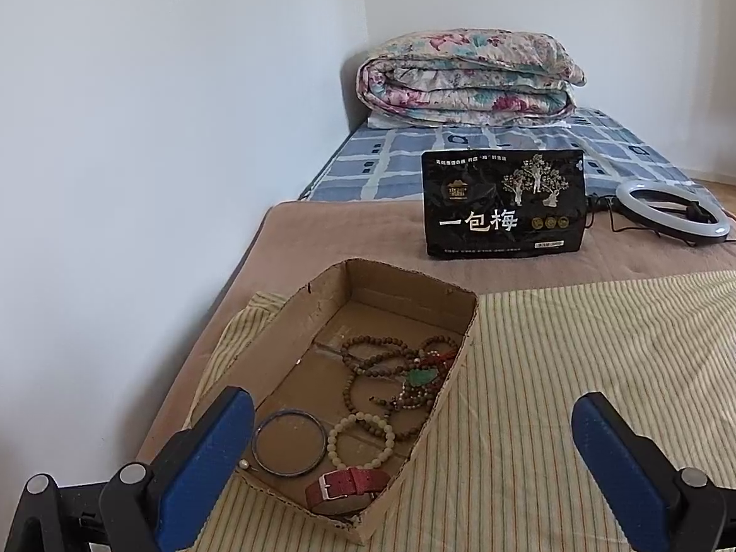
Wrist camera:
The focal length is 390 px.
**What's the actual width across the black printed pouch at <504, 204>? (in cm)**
15.2 cm

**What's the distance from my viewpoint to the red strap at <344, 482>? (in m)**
0.235 m

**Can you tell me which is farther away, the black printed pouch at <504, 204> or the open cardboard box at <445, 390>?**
the black printed pouch

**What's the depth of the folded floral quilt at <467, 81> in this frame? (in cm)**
110.7 cm

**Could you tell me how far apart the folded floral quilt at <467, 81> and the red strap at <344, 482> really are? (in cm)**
118.7 cm

